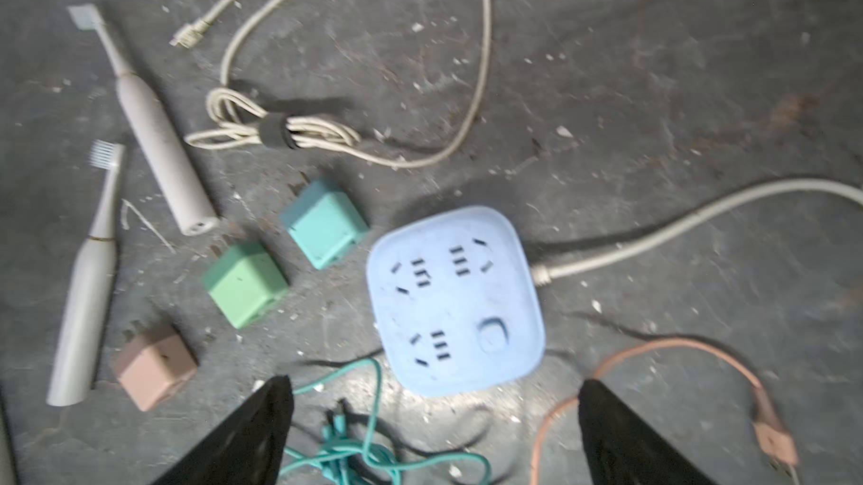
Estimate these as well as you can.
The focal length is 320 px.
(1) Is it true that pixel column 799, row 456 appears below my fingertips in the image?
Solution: Yes.
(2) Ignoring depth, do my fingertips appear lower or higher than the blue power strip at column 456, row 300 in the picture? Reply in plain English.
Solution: The fingertips are lower in the picture.
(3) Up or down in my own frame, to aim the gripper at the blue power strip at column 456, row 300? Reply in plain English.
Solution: In the gripper frame, pointing straight at the blue power strip at column 456, row 300 requires the gripper to move down.
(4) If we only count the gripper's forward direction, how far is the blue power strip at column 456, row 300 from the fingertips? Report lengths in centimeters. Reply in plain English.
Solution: The fingertips would draw level with the blue power strip at column 456, row 300 after a forward move of 8.4 centimeters.
